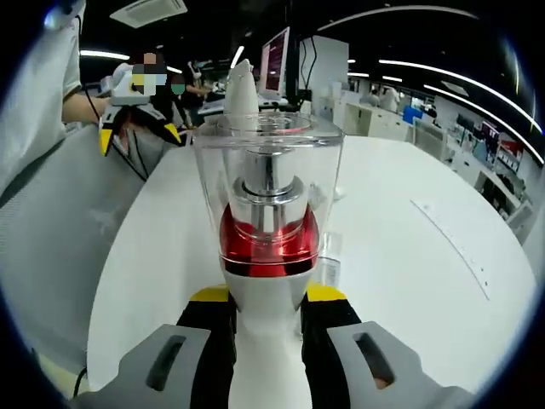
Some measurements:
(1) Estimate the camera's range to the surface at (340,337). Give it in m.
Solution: 0.051 meters
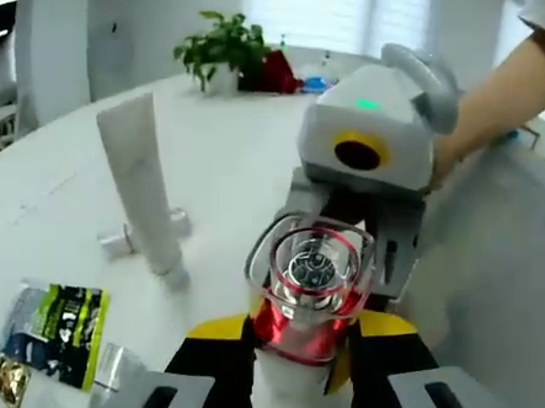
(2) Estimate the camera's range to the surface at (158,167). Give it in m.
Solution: 0.199 meters
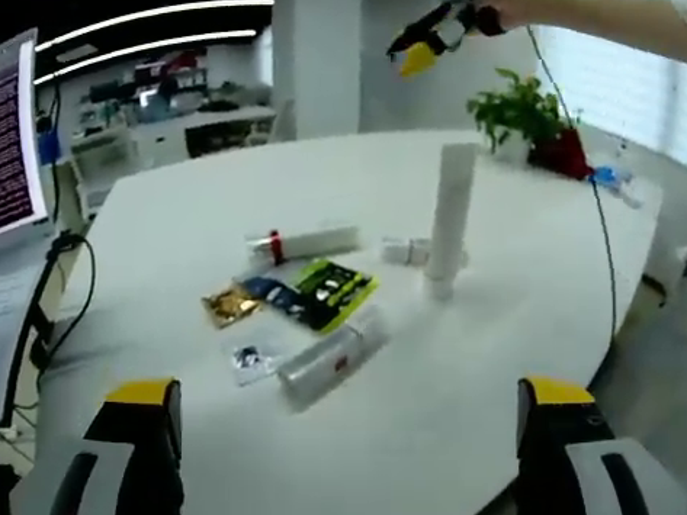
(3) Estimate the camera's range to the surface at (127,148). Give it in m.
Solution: 1.460 meters
